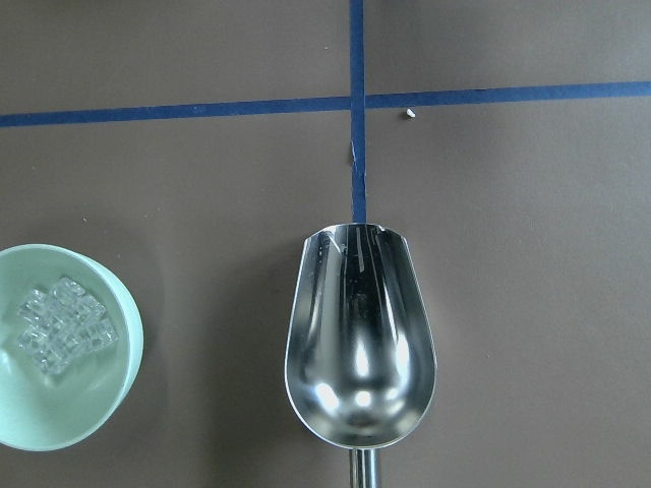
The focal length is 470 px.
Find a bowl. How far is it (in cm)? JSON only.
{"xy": [115, 405], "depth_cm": 31.2}
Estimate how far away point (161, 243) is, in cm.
36.2
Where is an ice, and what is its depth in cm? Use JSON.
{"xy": [62, 325], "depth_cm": 35.8}
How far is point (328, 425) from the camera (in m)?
0.30
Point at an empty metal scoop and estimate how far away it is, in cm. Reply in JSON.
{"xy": [362, 346], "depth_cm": 31.0}
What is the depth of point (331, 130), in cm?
35.1
